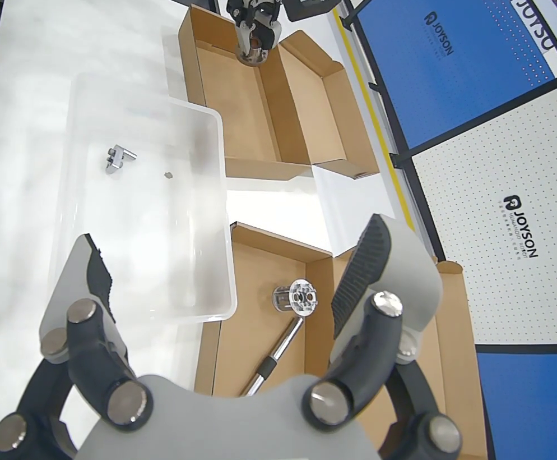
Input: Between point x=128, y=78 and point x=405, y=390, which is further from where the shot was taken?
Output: Point x=128, y=78 lies farther out.
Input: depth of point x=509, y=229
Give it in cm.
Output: 174.7 centimetres.
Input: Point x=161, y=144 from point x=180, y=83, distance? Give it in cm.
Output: Roughly 13.8 centimetres in a straight line.
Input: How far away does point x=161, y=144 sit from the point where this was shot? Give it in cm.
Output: I'd estimate 41.0 centimetres.
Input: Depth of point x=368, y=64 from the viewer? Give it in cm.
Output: I'd estimate 224.8 centimetres.
